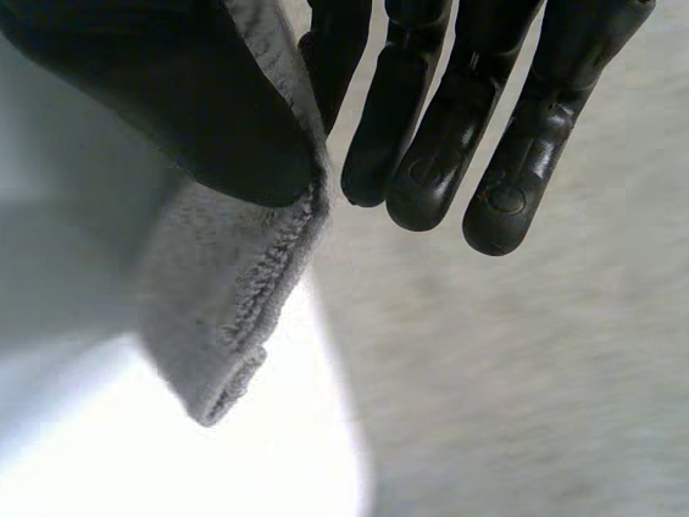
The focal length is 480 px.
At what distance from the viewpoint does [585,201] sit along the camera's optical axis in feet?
1.529

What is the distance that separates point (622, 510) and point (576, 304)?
9.62 inches

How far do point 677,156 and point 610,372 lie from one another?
0.225m

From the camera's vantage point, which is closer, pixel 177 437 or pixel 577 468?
pixel 177 437

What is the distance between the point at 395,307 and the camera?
1.804ft

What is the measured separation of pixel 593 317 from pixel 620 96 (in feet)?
0.716

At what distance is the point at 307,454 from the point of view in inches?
22.75

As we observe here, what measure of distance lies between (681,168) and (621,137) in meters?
0.061

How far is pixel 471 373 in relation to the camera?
0.544 meters

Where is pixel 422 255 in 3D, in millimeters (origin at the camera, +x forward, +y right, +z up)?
(524, 85, 4)

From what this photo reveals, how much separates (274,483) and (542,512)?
0.315 metres

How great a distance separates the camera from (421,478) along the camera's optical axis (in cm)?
60.3

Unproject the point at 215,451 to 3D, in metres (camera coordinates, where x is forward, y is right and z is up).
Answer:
(0.407, -0.108, -0.162)

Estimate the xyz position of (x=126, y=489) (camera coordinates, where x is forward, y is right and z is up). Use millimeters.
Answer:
(309, -139, -147)

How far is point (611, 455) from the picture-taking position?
20.53 inches

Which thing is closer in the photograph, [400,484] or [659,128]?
[659,128]

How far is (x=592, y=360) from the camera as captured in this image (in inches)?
19.80

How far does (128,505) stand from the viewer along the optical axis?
308 mm

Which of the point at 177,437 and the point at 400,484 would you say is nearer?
the point at 177,437

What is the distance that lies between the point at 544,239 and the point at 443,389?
0.677 feet

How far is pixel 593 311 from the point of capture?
49.0 centimetres
